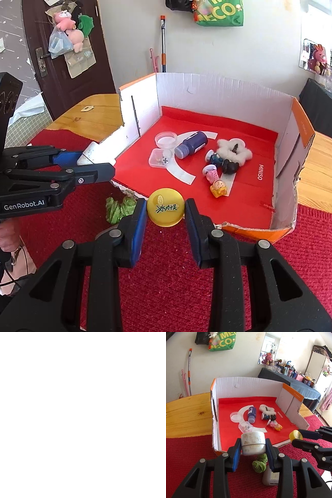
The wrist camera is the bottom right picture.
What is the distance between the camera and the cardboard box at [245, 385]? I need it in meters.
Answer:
0.277 m.
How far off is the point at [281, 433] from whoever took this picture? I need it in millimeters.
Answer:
223 mm.
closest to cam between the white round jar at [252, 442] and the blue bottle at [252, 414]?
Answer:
The white round jar.
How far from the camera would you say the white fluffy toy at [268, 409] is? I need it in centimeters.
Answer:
29.5 cm.
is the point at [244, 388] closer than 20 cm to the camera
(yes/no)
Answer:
No.
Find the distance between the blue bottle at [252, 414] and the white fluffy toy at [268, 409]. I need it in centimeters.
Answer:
8.6 cm.
